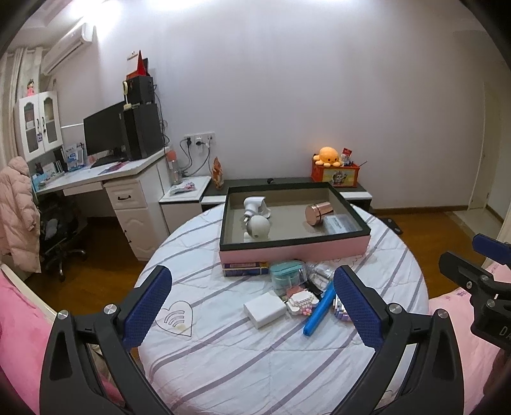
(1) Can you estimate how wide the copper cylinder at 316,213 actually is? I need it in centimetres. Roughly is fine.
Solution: 4 centimetres
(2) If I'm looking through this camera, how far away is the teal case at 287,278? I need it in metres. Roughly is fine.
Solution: 0.27 metres
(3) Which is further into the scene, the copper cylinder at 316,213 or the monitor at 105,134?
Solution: the monitor
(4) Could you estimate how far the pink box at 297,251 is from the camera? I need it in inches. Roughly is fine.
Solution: 13 inches
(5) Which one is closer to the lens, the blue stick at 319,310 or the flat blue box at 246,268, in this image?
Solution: the blue stick
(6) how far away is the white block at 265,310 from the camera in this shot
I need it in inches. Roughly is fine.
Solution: 10 inches
